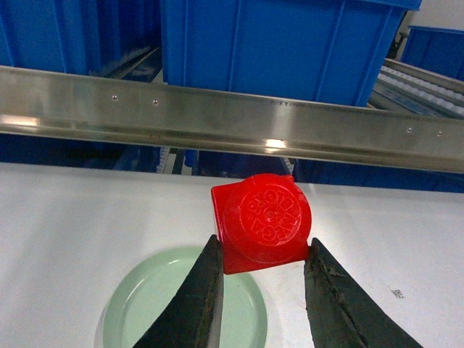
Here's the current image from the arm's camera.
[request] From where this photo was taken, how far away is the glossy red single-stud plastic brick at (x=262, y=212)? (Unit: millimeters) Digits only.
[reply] 96
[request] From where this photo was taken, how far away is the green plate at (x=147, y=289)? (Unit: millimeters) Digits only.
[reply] 361
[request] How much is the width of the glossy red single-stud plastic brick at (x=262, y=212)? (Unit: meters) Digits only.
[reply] 0.03
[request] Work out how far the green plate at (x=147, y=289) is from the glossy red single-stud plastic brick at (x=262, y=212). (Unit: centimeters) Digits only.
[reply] 32
